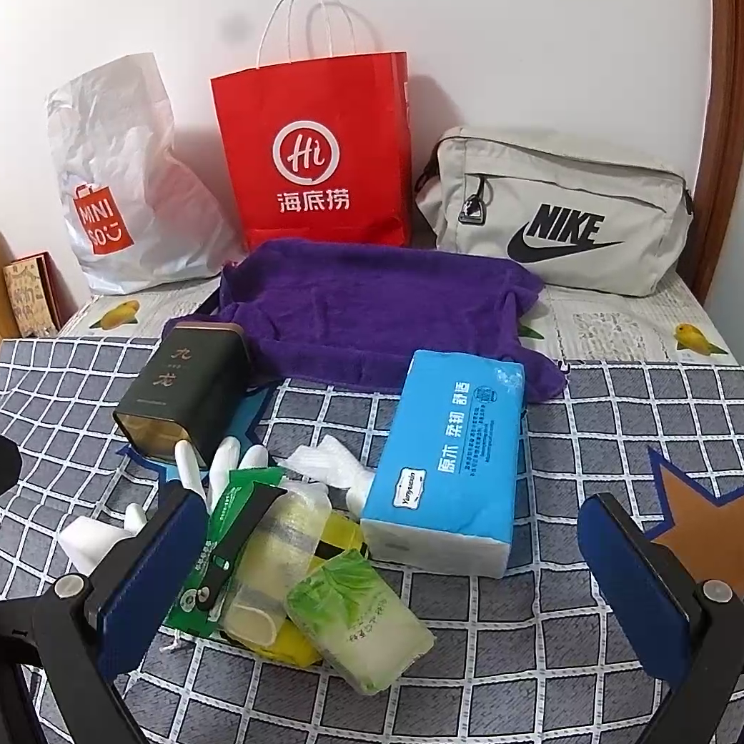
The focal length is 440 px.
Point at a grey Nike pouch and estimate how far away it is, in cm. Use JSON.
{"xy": [594, 215], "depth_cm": 46.4}
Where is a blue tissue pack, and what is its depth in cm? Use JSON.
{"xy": [439, 502], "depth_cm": 24.3}
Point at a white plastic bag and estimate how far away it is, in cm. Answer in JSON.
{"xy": [141, 221], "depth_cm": 46.8}
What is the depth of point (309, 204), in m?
0.532
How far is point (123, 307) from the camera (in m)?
0.538
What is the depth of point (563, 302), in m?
0.488
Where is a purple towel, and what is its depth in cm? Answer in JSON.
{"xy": [320, 311], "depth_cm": 48.0}
